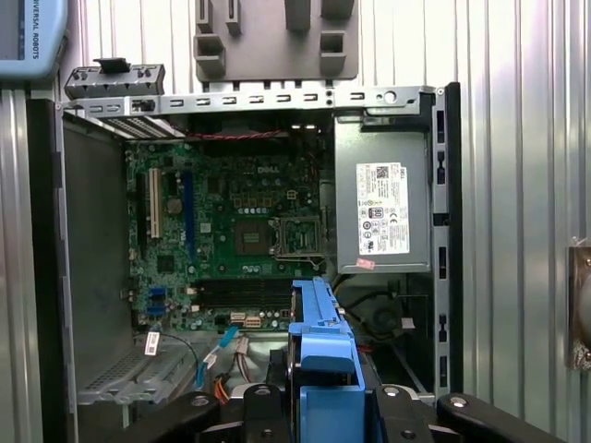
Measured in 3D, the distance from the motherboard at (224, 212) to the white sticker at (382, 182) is 221mm.
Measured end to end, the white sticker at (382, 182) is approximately 77mm.
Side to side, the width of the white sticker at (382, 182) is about 42mm.
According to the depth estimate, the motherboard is 458mm from the camera.
